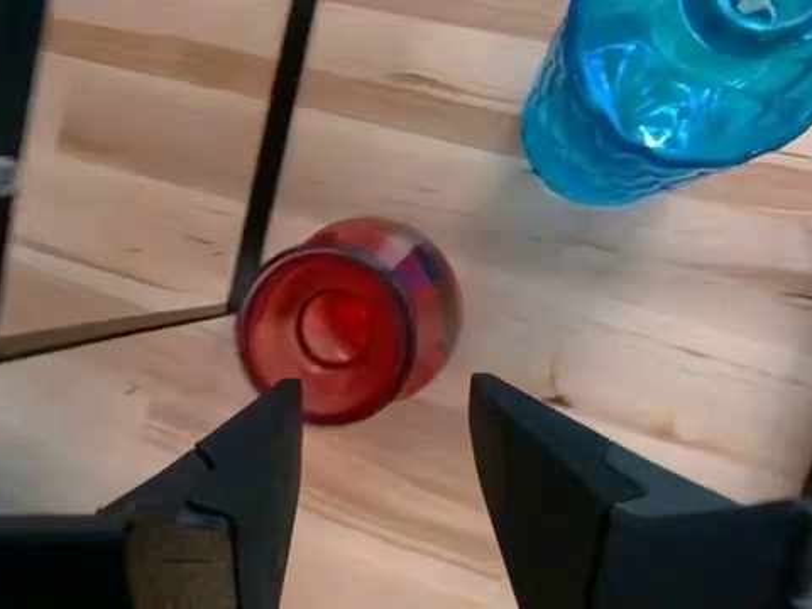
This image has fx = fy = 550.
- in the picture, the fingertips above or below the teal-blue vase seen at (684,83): Below.
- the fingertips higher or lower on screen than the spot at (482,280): Lower.
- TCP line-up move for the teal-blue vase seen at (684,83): Right: 6.6 centimeters, then up: 5.9 centimeters.
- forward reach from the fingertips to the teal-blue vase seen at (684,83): 3.3 centimeters.
